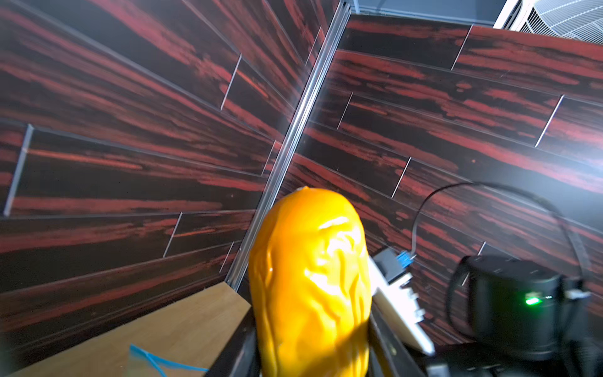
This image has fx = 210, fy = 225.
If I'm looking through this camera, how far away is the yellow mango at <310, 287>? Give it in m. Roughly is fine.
Approximately 0.07 metres.

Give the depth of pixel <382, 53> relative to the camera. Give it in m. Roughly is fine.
Approximately 0.61 metres.

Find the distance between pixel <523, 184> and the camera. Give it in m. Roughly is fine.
Approximately 0.47 metres.

